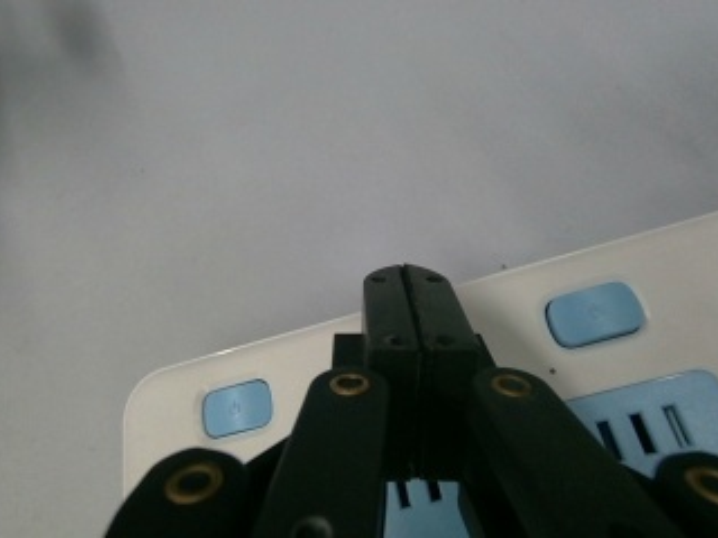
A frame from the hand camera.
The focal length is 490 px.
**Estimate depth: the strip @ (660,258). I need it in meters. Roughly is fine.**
Approximately 0.11 m.

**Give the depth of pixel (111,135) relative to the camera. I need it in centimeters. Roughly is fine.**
Maybe 21 cm.

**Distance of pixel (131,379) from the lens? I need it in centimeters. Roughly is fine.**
Roughly 16 cm from the viewpoint.

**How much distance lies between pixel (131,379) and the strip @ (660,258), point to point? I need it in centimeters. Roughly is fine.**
I get 16 cm.

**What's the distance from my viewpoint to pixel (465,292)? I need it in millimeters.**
Depth: 112 mm.

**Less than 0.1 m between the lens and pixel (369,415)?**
yes

